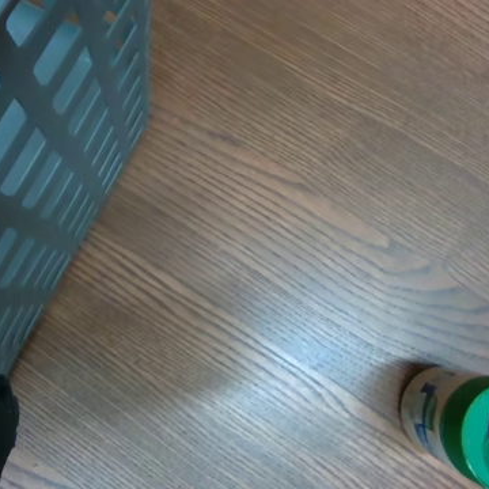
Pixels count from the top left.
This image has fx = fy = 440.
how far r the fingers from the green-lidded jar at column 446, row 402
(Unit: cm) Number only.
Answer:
23.4
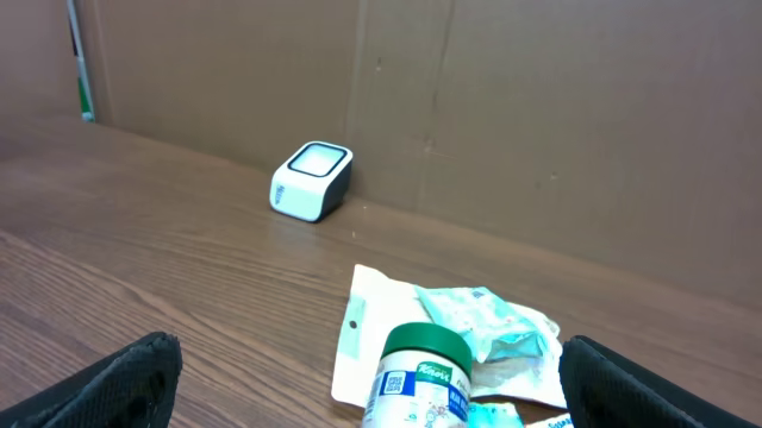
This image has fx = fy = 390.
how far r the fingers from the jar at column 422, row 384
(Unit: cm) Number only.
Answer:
16.3
